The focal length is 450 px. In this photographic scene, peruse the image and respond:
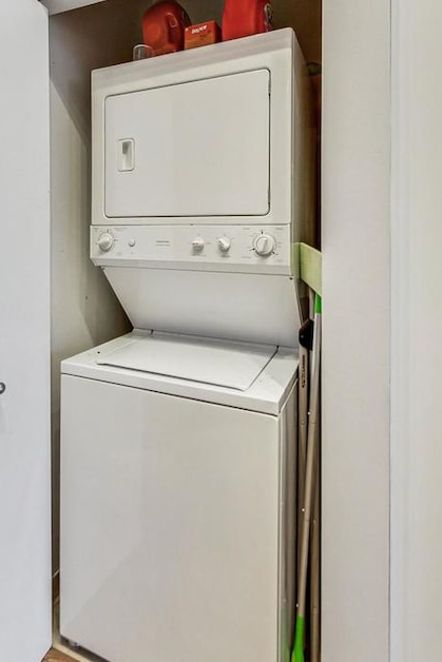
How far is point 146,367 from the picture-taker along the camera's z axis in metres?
1.40

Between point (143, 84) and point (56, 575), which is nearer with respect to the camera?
point (143, 84)

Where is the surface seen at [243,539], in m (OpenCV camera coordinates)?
(0.06, 0.58, 1.26)

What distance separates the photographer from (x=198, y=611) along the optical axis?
134 centimetres

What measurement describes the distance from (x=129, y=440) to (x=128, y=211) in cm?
75

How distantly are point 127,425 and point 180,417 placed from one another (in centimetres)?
20

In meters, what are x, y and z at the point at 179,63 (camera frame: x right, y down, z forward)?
(-0.13, -0.83, 1.36)

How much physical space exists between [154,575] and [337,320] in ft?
3.18

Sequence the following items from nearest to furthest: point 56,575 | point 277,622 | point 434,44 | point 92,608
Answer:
1. point 434,44
2. point 277,622
3. point 92,608
4. point 56,575

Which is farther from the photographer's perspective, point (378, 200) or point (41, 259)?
point (41, 259)

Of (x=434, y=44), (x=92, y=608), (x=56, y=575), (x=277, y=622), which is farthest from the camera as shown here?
(x=56, y=575)

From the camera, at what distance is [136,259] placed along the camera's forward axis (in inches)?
58.3

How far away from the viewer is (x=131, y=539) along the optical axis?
1.42m

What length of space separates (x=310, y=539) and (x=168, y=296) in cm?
94

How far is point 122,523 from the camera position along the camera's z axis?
142cm

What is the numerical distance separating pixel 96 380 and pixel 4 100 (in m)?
0.88

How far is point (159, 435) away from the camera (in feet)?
4.40

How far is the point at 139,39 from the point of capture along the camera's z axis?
6.89 ft

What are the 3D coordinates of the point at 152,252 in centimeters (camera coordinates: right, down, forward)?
(-23, -26, 145)

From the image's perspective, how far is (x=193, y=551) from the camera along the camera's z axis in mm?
1331

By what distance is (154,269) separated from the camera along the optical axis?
1520 mm

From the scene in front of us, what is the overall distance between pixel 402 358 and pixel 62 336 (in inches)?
46.6

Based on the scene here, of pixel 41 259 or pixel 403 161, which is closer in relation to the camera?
pixel 403 161
